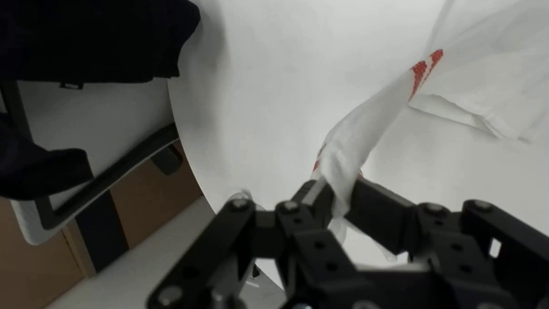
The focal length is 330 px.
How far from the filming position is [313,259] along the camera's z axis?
91mm

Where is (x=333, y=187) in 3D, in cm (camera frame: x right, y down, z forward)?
(2.7, 1.5, 15.4)

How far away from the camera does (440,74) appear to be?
0.409 meters

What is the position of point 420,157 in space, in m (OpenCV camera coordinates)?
(0.205, 0.004, 0.463)

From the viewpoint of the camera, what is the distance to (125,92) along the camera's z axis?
0.535 m

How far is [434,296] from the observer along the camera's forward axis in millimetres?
84

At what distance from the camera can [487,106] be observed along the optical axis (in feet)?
1.310

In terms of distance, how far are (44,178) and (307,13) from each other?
37.8 cm

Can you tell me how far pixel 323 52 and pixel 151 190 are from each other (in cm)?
121.2

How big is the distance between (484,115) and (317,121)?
0.728 feet

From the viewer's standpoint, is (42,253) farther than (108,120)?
Yes

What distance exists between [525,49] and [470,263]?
1.244ft

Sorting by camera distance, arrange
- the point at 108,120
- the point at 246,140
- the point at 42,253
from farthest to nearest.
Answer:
the point at 42,253
the point at 246,140
the point at 108,120

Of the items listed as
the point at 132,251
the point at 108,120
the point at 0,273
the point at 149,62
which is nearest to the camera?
the point at 149,62

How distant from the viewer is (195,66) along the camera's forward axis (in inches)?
23.53

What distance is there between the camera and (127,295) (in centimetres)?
121.2

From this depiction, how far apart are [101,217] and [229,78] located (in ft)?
3.144

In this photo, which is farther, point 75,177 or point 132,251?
point 132,251

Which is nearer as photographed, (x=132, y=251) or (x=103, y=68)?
(x=103, y=68)

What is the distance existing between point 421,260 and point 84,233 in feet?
4.432

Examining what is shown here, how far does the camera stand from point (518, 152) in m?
0.403

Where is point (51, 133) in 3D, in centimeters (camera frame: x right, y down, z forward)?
(-27.9, -2.6, 41.7)

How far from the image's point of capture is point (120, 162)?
1.991ft
